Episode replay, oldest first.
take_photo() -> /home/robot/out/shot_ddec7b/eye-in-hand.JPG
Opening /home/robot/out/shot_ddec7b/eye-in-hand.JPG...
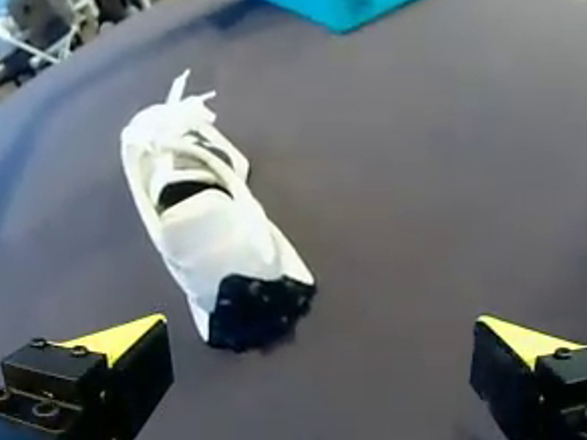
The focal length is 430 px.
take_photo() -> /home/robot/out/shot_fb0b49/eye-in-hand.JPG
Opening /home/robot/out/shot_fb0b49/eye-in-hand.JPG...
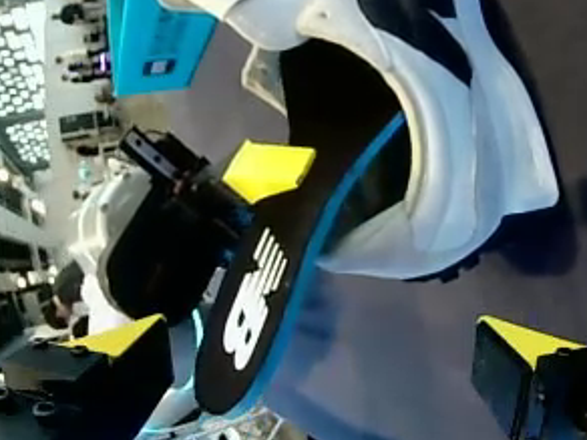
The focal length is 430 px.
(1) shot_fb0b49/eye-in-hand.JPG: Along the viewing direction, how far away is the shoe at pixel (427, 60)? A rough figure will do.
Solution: ~165 millimeters.
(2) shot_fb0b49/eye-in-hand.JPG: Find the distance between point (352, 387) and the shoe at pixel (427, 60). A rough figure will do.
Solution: ~381 millimeters.
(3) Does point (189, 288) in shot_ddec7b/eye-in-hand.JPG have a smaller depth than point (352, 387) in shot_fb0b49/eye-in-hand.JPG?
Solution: Yes.
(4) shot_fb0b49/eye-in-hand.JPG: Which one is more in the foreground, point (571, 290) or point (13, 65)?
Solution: Point (571, 290).
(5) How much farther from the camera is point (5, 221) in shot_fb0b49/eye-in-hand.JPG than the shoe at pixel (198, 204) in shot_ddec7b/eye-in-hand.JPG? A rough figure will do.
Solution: 6157 millimeters.
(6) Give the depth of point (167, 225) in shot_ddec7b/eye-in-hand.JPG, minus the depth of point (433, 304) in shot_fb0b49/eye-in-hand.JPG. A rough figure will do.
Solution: -79 millimeters.
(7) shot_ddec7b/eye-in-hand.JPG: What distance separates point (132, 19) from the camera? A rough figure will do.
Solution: ~866 millimeters.
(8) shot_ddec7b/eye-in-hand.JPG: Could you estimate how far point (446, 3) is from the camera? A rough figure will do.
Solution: ~518 millimeters.
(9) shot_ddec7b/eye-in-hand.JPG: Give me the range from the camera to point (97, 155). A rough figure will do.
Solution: ~516 millimeters.
